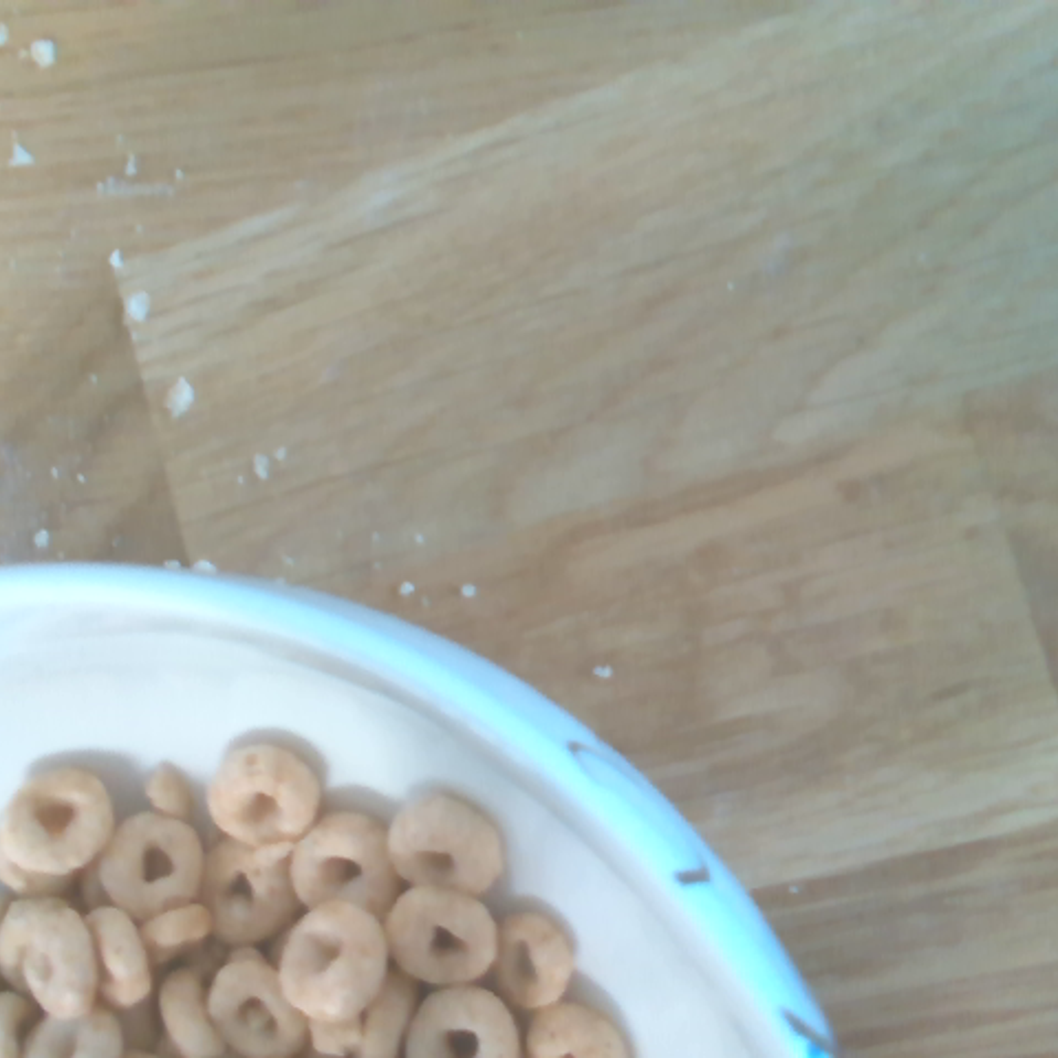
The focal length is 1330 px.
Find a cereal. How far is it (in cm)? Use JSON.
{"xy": [441, 931], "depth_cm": 15.2}
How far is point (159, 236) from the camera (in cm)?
18.1
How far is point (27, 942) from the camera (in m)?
0.156
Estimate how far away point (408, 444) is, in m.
0.172
